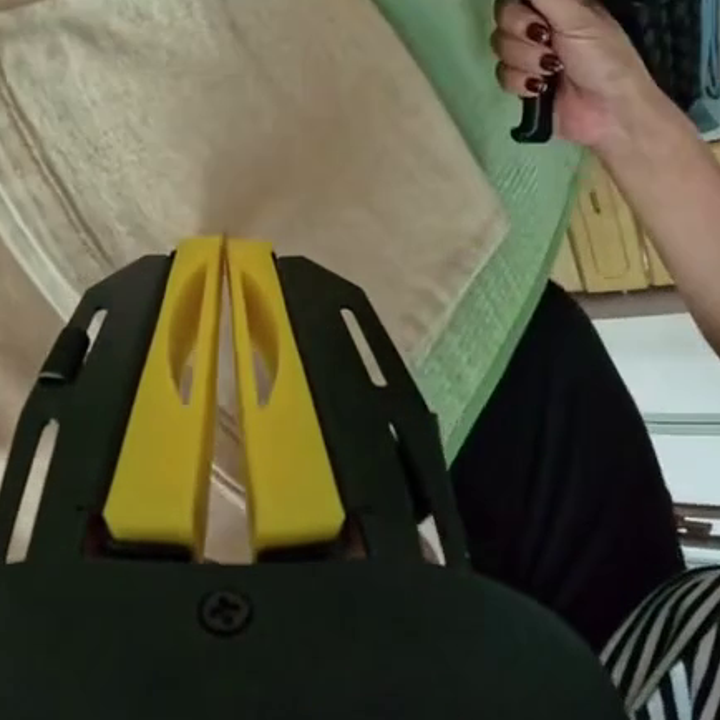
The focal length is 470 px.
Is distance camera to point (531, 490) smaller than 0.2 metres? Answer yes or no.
no
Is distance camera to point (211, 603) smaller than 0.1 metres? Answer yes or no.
yes
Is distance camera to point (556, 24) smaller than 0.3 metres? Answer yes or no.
yes
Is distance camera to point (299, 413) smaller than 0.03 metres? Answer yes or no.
no
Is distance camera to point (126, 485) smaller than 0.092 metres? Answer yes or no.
yes
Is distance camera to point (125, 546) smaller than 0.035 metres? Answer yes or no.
no
